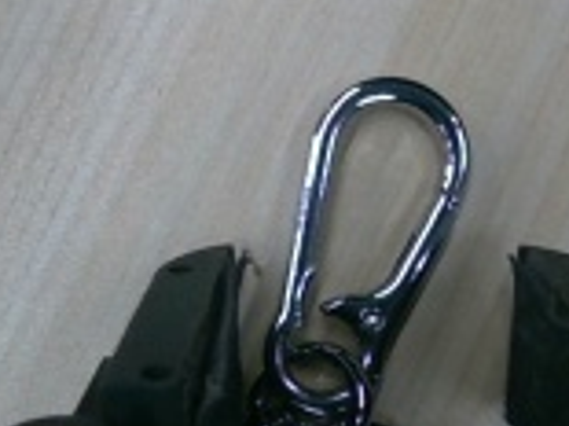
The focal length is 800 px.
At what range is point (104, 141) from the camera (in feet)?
0.363

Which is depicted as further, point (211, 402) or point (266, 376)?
point (266, 376)

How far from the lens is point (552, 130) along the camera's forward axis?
0.111 m

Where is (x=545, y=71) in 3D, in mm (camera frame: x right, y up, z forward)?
(37, 20, 111)

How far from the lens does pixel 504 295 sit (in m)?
0.110

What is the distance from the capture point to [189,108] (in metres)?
0.111

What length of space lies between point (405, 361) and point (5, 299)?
5.5 centimetres

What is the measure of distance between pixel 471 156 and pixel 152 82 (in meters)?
0.045

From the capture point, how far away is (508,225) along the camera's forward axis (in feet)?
0.362

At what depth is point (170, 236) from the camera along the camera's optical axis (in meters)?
0.110

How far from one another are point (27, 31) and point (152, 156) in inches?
0.95

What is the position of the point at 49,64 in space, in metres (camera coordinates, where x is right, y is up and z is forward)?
(-0.032, 0.020, 0.111)

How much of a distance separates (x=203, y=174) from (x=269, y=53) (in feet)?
0.062

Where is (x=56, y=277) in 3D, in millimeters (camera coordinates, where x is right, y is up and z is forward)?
(-31, -9, 110)

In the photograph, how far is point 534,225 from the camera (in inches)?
4.35

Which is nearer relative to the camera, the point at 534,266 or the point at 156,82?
the point at 534,266

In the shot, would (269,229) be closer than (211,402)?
No

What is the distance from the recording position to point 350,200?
0.110 m

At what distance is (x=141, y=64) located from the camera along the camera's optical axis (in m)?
0.111

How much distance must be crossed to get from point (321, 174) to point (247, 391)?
31mm

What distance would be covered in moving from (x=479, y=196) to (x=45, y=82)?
0.202 ft
